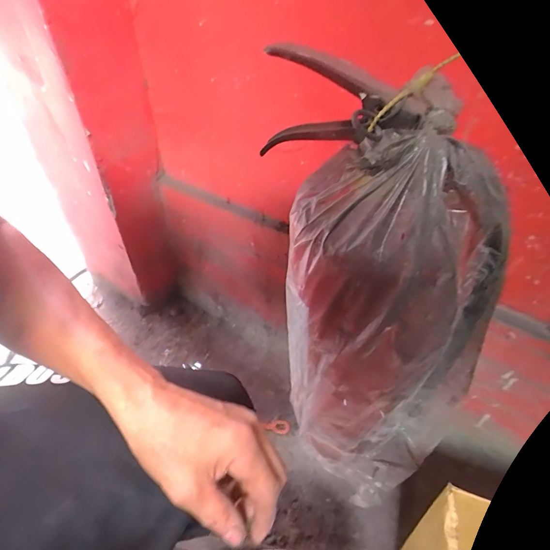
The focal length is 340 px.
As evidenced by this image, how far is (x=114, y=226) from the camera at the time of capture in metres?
0.581

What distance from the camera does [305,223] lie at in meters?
0.246

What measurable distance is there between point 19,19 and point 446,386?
66.0 centimetres

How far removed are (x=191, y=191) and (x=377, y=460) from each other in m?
0.503

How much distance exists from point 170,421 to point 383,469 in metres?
0.339

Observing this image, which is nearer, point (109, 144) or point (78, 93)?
point (78, 93)

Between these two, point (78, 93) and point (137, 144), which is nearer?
point (78, 93)

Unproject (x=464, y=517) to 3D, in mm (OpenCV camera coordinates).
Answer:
(165, 212, 295)

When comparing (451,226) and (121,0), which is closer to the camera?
(451,226)

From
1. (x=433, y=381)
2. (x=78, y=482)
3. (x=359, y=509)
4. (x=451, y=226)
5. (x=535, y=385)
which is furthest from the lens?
(x=359, y=509)

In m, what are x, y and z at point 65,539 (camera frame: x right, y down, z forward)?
(-0.170, 0.215, 0.275)

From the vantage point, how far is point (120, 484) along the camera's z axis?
0.299m

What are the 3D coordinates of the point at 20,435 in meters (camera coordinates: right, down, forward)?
(-0.224, 0.141, 0.298)

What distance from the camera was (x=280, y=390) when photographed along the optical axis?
0.607 m

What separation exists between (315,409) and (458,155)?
0.892 ft

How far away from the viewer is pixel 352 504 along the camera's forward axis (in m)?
0.477

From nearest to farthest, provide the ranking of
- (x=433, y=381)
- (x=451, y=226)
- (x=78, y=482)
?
(x=451, y=226) < (x=78, y=482) < (x=433, y=381)

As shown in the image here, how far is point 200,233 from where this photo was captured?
624mm

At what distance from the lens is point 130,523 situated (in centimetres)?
28.7

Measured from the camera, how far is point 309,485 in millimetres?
496

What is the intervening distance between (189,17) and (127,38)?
0.116 meters

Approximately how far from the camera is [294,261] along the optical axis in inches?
10.48

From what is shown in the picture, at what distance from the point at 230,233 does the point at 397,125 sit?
0.400m
